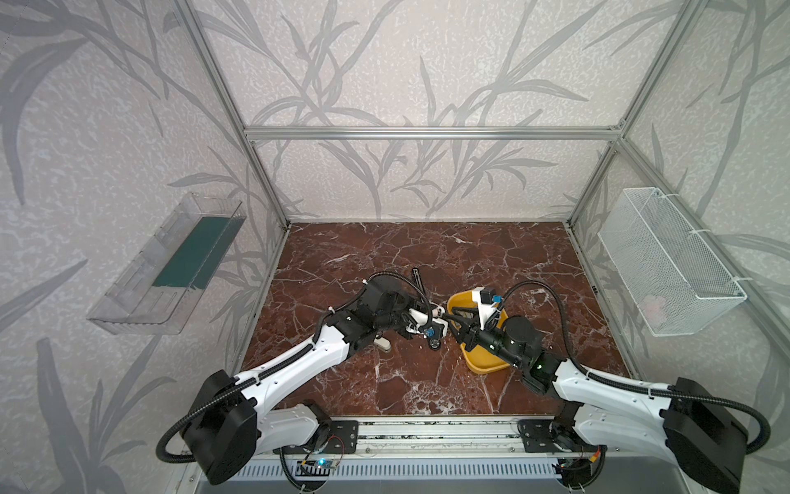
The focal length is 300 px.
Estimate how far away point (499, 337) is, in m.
0.68
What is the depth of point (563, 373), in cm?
58.4
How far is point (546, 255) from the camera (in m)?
1.14
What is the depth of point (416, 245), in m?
1.17
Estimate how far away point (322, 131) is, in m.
0.95
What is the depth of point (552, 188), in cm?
117.2
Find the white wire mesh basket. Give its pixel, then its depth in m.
(668, 286), 0.794 m
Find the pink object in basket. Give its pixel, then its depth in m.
(653, 304), 0.750 m
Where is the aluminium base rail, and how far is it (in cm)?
(333, 436), 74.8 cm
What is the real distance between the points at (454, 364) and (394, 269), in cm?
38.7
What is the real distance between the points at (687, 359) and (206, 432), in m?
1.03
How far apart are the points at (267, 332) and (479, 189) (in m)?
0.89
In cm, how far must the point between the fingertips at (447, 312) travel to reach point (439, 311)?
2.1
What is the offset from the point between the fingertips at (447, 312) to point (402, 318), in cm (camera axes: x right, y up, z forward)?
-11.2, 0.6, -9.5
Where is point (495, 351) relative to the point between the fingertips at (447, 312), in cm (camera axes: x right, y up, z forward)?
9.8, -7.1, -8.4
